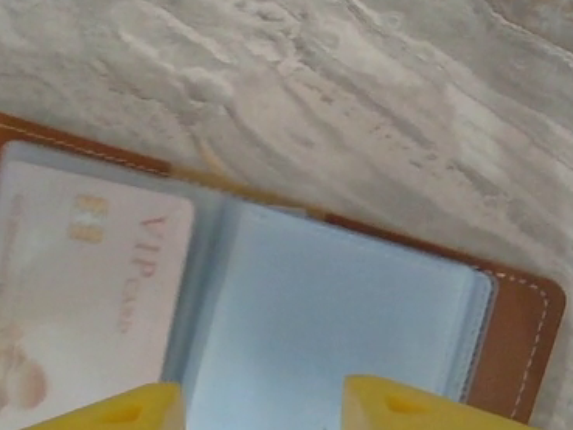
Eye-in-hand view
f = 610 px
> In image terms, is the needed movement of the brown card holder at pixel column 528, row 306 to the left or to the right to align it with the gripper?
left
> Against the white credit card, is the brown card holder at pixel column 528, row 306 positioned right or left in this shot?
right
